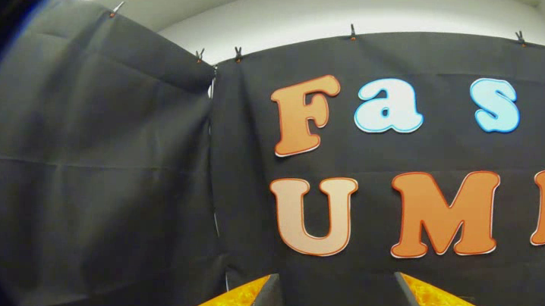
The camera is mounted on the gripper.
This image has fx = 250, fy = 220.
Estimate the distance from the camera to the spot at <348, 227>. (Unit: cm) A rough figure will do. ~72 cm
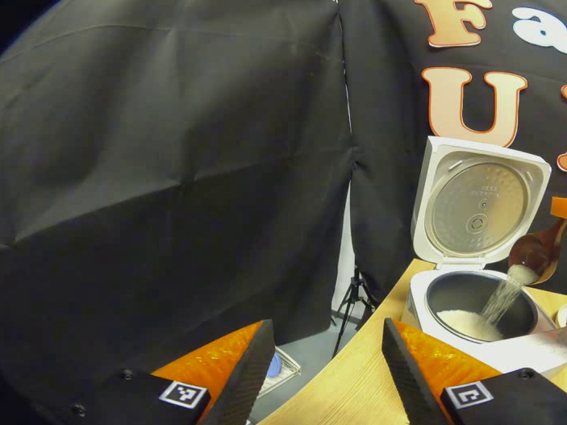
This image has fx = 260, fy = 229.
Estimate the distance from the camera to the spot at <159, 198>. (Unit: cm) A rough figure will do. ~45 cm
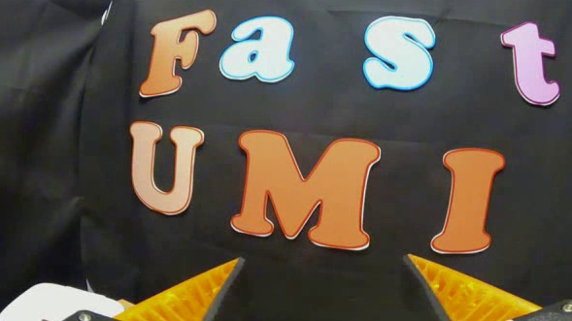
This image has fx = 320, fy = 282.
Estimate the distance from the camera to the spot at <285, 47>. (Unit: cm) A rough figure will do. ~81 cm
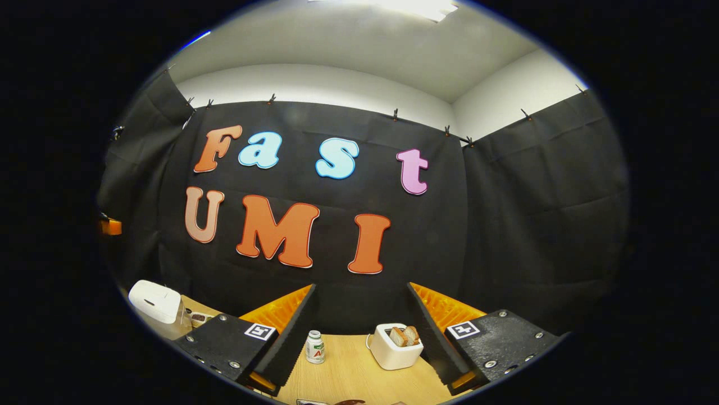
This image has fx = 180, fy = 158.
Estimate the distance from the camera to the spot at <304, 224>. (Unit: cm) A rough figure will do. ~73 cm
